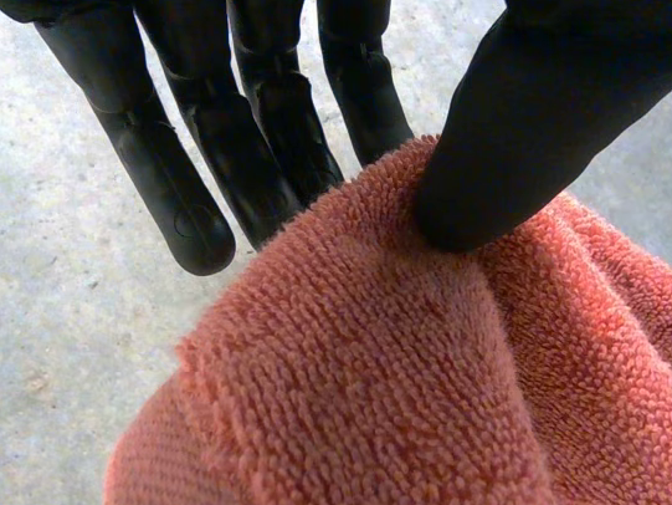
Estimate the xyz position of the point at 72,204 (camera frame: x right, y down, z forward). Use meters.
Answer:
(-0.362, -0.066, 0.666)

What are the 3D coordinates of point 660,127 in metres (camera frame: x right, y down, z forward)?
(0.771, -0.297, 1.154)

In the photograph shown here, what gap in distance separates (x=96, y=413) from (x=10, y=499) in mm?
127

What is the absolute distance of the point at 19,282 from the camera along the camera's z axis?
2.046ft

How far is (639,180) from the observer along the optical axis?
1087 mm

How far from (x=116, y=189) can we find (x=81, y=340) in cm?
21.3

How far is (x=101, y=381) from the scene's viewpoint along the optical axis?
63.2cm

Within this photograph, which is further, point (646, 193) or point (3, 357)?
point (646, 193)

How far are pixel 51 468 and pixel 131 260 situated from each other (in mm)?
277

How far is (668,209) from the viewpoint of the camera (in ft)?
3.614

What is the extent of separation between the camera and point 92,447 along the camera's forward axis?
61.3 cm

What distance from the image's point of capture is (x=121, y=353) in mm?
648

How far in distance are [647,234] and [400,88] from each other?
2.091ft

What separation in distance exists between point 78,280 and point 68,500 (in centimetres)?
27.5

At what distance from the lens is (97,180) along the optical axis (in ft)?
2.248

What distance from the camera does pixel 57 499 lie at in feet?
1.929

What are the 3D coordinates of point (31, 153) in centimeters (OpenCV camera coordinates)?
(-41.7, -13.5, 66.2)

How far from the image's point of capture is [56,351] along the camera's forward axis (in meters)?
0.622

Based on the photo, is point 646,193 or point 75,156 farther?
point 646,193

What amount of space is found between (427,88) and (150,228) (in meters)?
0.571
